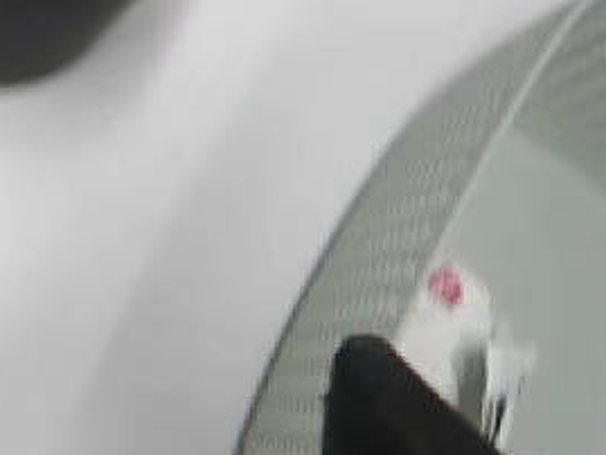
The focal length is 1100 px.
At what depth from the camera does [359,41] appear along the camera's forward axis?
38.0 centimetres

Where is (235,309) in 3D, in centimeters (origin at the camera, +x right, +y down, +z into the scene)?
(-2.1, 2.6, 34.5)

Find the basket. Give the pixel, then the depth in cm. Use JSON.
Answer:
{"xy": [604, 298], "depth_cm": 40.6}

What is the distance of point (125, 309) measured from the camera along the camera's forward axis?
329mm

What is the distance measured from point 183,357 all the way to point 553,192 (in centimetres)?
14.9

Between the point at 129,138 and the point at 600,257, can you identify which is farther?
the point at 600,257

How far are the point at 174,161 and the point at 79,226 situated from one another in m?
0.037

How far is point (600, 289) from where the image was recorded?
0.405 metres

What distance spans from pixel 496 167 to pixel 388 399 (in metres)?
0.296

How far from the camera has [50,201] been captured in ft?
1.058

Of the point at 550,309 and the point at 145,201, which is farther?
the point at 550,309

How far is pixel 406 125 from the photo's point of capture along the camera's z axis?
0.379 metres

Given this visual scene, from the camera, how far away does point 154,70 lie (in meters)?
0.343

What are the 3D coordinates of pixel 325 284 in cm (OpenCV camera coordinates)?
(0.6, 1.7, 32.9)

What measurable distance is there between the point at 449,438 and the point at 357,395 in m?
0.012

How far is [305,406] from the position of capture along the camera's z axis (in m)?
0.293

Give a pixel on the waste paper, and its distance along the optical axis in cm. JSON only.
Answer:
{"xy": [471, 345], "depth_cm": 36.2}

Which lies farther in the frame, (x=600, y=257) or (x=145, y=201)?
(x=600, y=257)

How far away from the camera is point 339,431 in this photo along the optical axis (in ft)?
0.376
